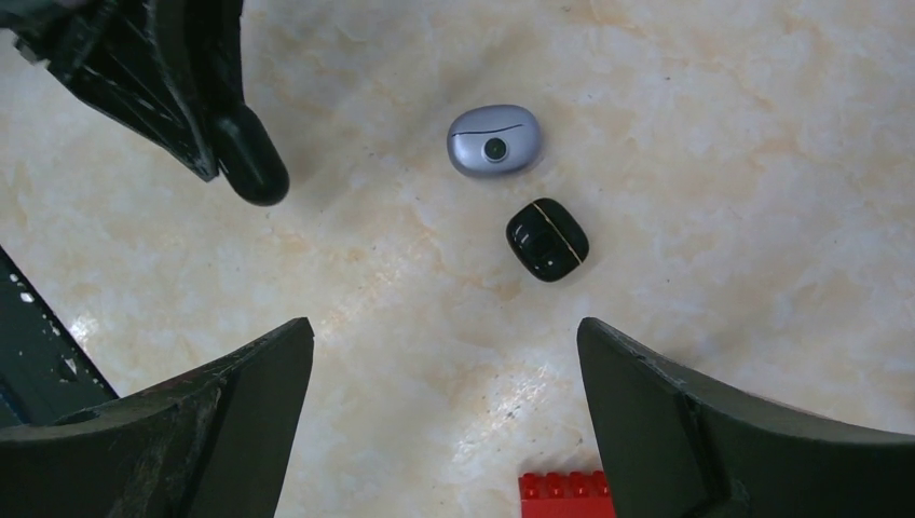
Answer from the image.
A grasp on the glossy black oval case at [548, 240] requires a jaw opening of about 4.5 cm.
The range from the camera to the glossy black oval case at [548, 240] is 30.8 cm.
The range from the camera to the closed lilac-grey oval case at [494, 140] is 30.6 cm.
